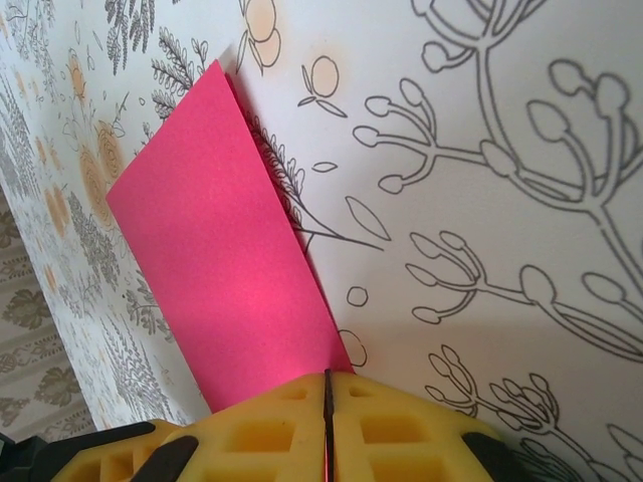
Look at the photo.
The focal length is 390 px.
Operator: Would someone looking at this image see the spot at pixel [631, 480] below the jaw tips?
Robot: yes
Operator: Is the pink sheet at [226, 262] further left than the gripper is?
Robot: yes
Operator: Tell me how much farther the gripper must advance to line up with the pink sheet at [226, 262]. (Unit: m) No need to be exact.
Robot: about 0.03 m
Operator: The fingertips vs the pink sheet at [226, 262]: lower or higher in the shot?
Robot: lower
